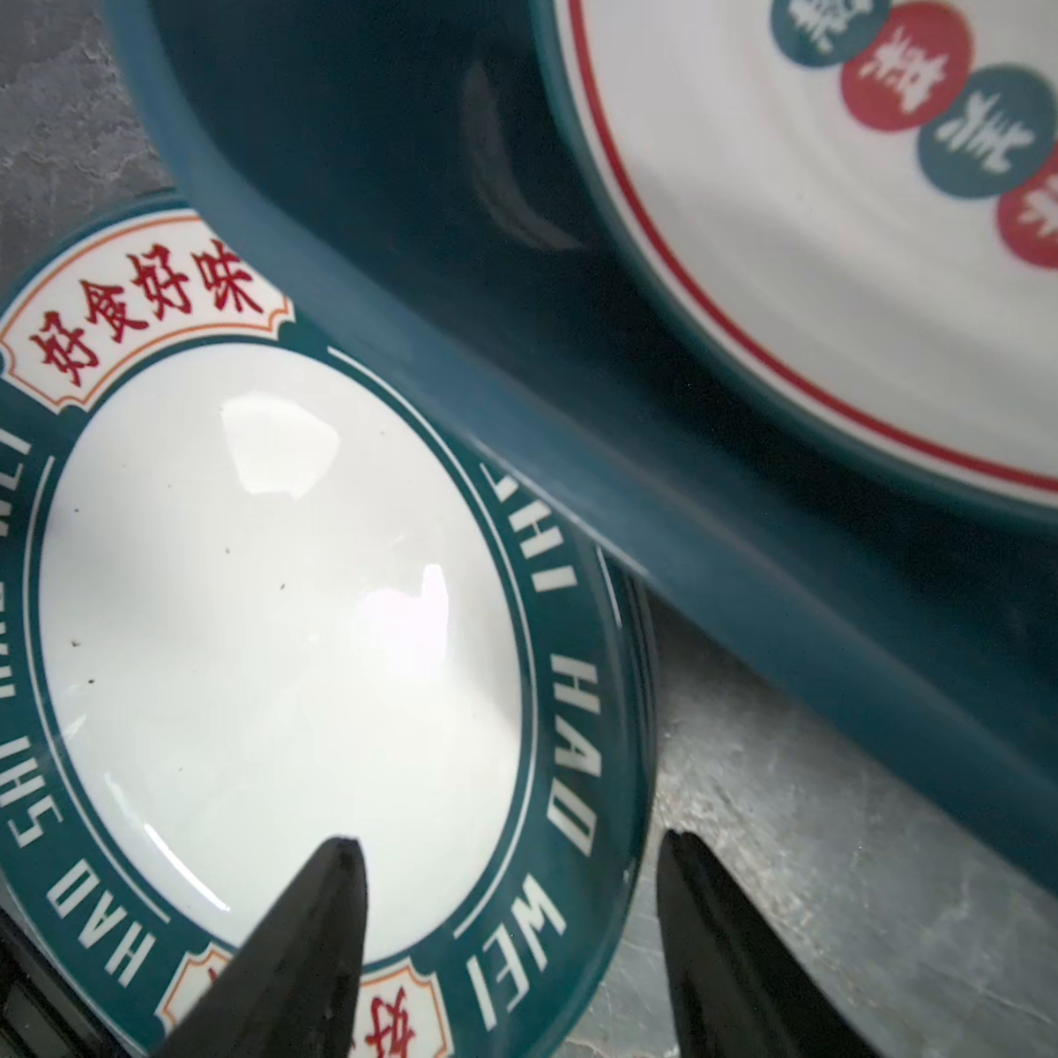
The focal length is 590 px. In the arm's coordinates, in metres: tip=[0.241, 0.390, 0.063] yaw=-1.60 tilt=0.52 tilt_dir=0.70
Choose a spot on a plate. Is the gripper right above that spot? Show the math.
Plate: at (289, 633)
Going straight down, the gripper lands at: (546, 785)
Gap right in the image ~ -0.072 m
Gap up in the image ~ 0.020 m
Image right, in the arm's axes = (cos(yaw), sin(yaw)) = (cos(-1.60), sin(-1.60)) = (-0.029, -1.000)
Image up, in the arm's axes = (-sin(yaw), cos(yaw)) = (1.000, -0.029)
Move = gap right * image right + gap up * image up = -0.072 * (-0.029, -1.000) + 0.020 * (1.000, -0.029) = (0.022, 0.071) m
Target = tip + move = (0.241, 0.390) + (0.022, 0.071) = (0.263, 0.461) m
Length of the move = sqrt(0.022**2 + 0.071**2) = 0.074 m
Lined up (within 0.02 m)? 0.074 >= 0.02, so no
